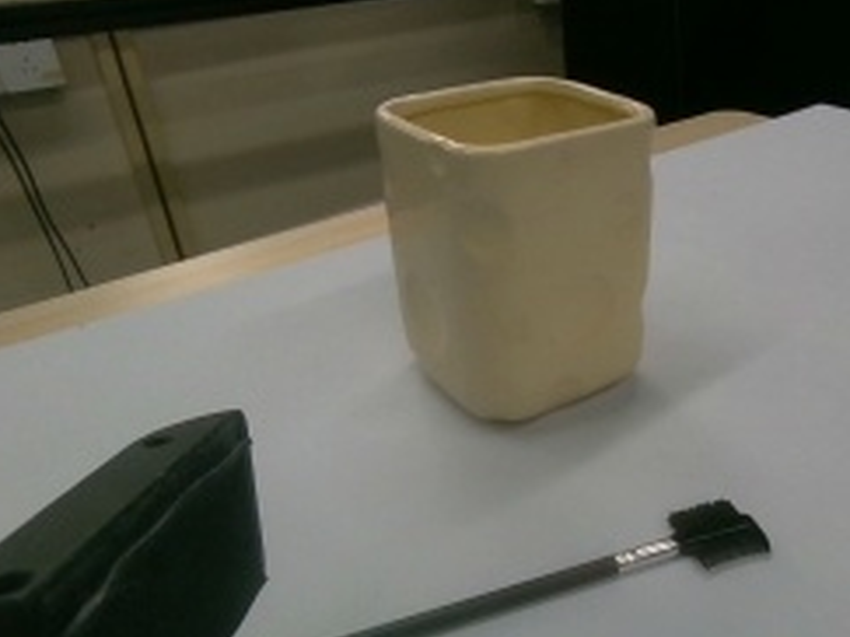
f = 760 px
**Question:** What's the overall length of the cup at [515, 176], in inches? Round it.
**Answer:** 5 in

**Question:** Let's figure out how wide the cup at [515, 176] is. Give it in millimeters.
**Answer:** 93 mm

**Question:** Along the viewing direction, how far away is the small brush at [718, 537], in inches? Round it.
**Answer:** 9 in

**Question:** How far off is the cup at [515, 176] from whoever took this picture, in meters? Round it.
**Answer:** 0.23 m

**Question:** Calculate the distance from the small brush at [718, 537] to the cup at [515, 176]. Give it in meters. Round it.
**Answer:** 0.13 m

